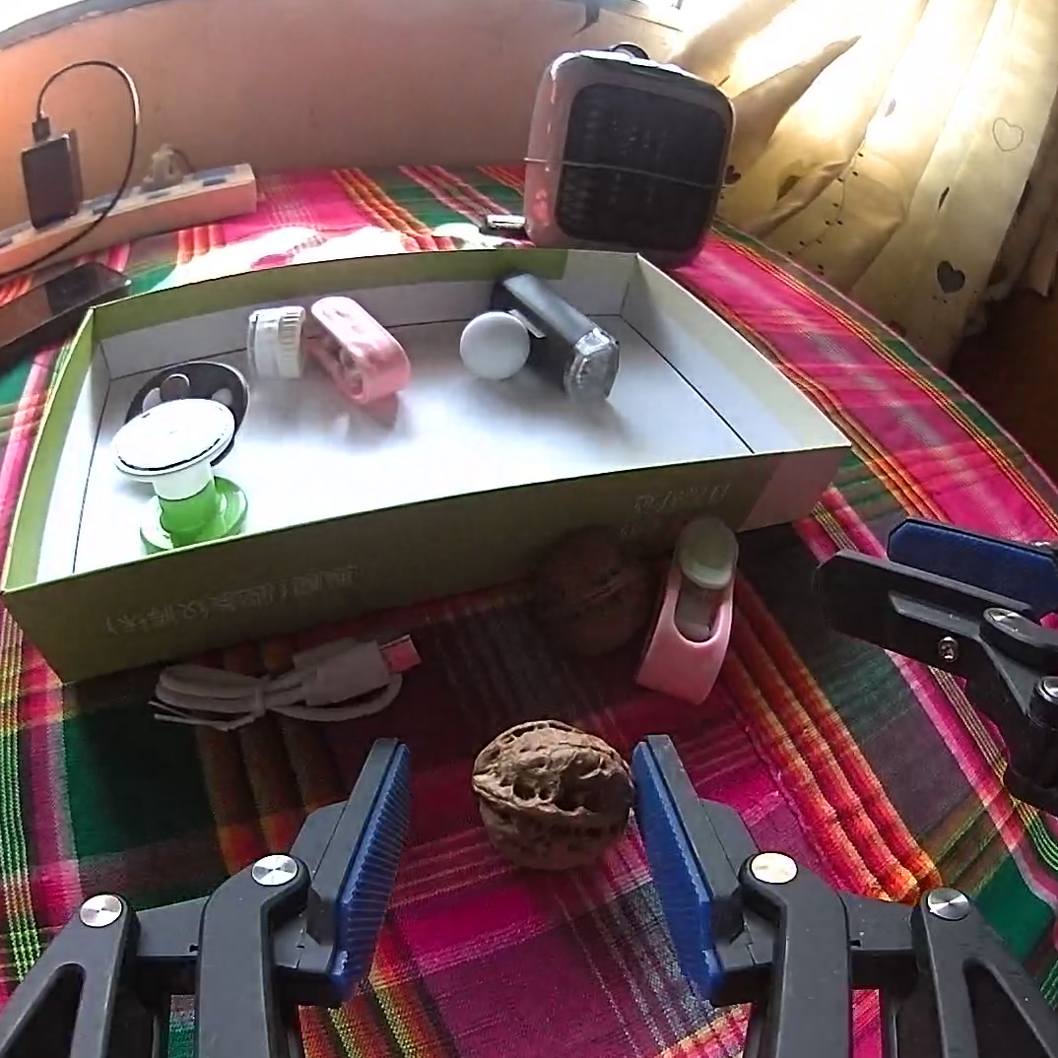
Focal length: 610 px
**Question:** If the photo were read like a map with north at the top, which of the pink clip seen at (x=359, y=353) or the wrinkled brown walnut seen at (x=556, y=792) would be further south?
**Answer:** The wrinkled brown walnut

**Question:** Sweeping across the picture rightward, which of the wrinkled brown walnut or the pink clip gets touched last?
**Answer:** The wrinkled brown walnut

**Question:** If the pink clip and the wrinkled brown walnut exchange spots in this image, where does the pink clip sit relative to the wrinkled brown walnut, right or left?
**Answer:** Right

**Question:** Scanning this photo from top to bottom, which do you reach first, the pink clip or the wrinkled brown walnut?
**Answer:** The pink clip

**Question:** With depth measured from the camera, does `depth(the pink clip) < depth(the wrinkled brown walnut)` hold?
**Answer:** No

**Question:** Which of the wrinkled brown walnut or the pink clip could the wrist camera touch with a shorter straight move?
**Answer:** The wrinkled brown walnut

